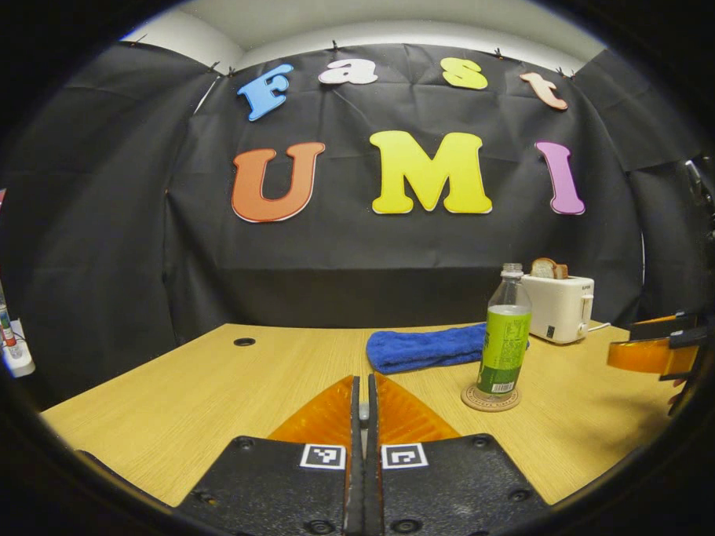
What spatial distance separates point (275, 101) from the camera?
71.6cm

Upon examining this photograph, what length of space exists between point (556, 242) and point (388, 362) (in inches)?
24.96

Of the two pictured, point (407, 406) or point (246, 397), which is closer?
point (407, 406)

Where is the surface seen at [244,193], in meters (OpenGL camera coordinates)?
(-0.356, 0.268, -0.702)

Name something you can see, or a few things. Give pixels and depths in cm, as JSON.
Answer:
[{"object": "coaster", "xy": [490, 399], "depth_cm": 25.0}, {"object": "bottle", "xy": [505, 340], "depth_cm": 23.7}]

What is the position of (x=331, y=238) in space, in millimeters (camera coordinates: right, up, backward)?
(-70, 92, -671)

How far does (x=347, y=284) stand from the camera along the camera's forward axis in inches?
25.85

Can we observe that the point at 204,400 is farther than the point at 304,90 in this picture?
No

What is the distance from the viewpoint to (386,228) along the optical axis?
0.657 metres

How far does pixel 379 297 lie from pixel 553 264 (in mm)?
454

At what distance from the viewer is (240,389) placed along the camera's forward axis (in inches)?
12.36

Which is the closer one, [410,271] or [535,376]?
[535,376]

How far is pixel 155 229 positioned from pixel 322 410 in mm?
884

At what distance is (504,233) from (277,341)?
0.675m

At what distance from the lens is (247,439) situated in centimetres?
6.5

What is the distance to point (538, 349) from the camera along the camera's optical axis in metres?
0.385

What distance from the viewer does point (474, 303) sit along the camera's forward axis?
62.8 cm

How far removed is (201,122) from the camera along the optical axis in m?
0.692
